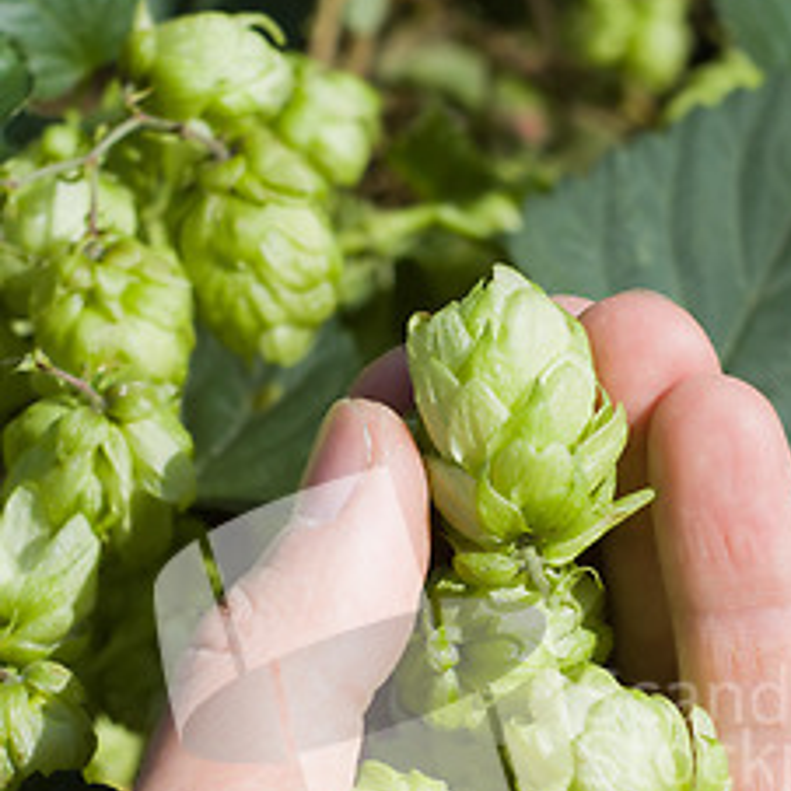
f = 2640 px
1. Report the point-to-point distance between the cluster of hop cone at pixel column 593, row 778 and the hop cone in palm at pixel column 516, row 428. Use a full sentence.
A string stretched from the cluster of hop cone at pixel column 593, row 778 to the hop cone in palm at pixel column 516, row 428 would measure 1.5 in.
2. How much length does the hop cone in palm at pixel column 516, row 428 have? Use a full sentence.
End to end, the hop cone in palm at pixel column 516, row 428 spans about 1.2 in.
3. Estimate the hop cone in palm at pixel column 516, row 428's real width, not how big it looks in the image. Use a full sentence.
The real-world width of the hop cone in palm at pixel column 516, row 428 is close to 0.8 in.
